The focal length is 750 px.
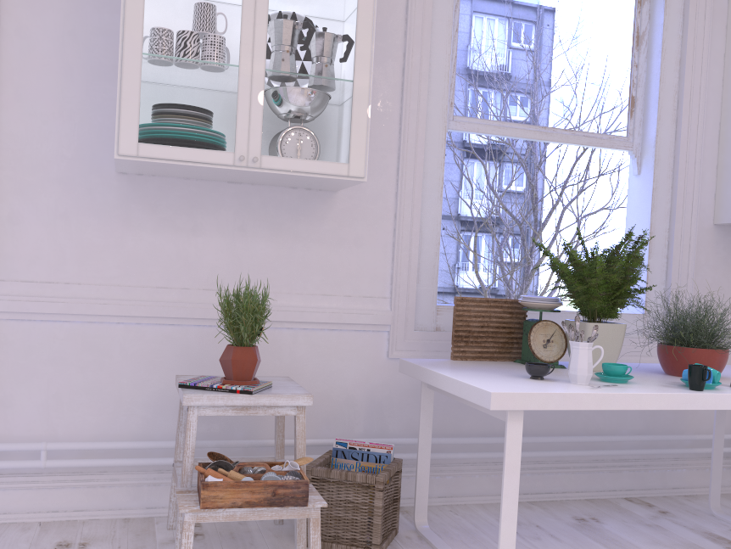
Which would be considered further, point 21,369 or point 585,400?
point 21,369

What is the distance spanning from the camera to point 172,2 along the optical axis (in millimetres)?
2371

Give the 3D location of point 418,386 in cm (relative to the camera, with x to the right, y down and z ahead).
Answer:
(22, 46, 307)

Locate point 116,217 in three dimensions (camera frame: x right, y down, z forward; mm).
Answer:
(-896, -204, 2707)

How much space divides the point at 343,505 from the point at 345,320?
2.48ft

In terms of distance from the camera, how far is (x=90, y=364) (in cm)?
269

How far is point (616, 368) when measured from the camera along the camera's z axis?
238cm

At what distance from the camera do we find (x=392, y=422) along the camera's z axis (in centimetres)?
304

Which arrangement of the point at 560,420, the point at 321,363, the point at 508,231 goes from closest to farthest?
the point at 321,363, the point at 560,420, the point at 508,231

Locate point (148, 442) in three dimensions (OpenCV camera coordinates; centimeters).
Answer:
(-78, 61, 269)

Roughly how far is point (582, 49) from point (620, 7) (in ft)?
0.94

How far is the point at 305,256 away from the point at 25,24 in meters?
1.27

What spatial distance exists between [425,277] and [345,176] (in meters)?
0.72

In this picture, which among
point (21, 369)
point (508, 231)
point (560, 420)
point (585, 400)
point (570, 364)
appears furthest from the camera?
point (508, 231)

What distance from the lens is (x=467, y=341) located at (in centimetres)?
279

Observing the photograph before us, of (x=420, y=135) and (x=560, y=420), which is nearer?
(x=420, y=135)

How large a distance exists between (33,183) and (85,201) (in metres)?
0.18

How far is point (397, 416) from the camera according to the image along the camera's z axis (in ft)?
9.98

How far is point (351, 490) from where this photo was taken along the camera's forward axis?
8.05 ft

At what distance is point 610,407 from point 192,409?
1224mm

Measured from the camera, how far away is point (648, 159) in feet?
11.4

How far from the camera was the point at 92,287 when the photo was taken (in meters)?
2.68

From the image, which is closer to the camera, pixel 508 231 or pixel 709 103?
pixel 709 103
